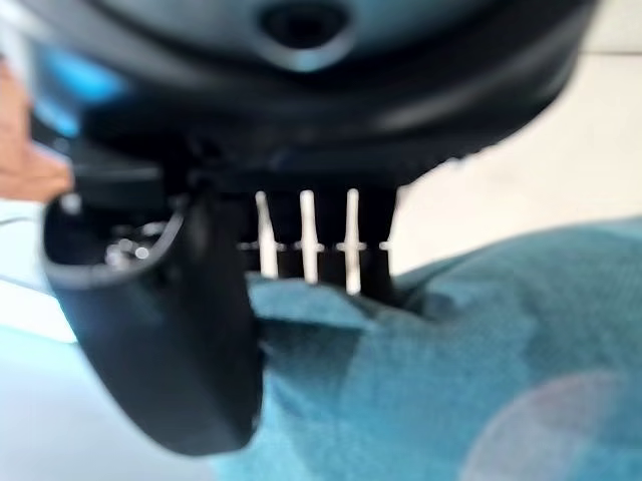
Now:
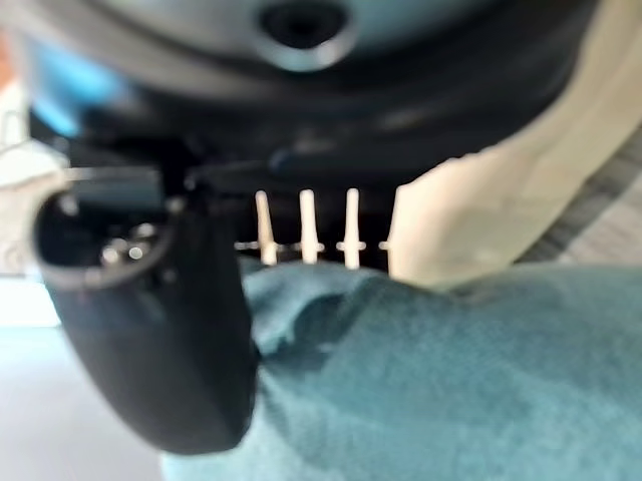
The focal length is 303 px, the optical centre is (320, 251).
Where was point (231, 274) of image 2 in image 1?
on the gripper
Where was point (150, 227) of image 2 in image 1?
moved
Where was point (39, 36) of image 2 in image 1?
on the gripper
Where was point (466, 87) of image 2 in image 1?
on the gripper
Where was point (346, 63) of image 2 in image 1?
on the gripper
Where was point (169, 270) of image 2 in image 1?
on the gripper
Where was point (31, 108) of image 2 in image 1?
on the gripper
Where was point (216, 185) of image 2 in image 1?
on the gripper
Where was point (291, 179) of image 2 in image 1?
on the gripper
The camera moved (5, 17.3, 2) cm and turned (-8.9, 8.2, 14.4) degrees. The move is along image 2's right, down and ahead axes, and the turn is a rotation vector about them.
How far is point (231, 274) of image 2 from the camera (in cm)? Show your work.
In image 1: it moves with the camera, so can't triangulate
Depth by eye ≈ 8.7 cm
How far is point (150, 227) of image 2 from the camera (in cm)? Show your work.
In image 1: it moved, so can't triangulate
Depth by eye ≈ 7.2 cm
